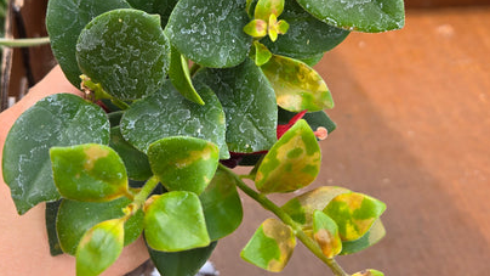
Q: Can you tell if the potted plant near (x=228, y=61) is more than 10 in away from the camera? Reply YES or NO.
A: YES
Q: What's the camera's distance to the leaf with yellow spot near (x=89, y=172)? Give it in inches. Round it.
A: 12
Q: what is distance between the leaf with yellow spot near (x=89, y=172) and the potted plant near (x=228, y=61)
Give it in inches. Round it.
A: 3
Q: How far is the yellow-green leaf near (x=290, y=161) from the plant stem near (x=292, y=225)? Give it in inches. Round it.
A: 1
Q: Judge whether the yellow-green leaf near (x=290, y=161) lies more than 9 in away from the camera. Reply YES or NO.
A: YES
Q: What's the camera depth reading for the plant stem near (x=292, y=225)? Give it in inches. Round it.
A: 14
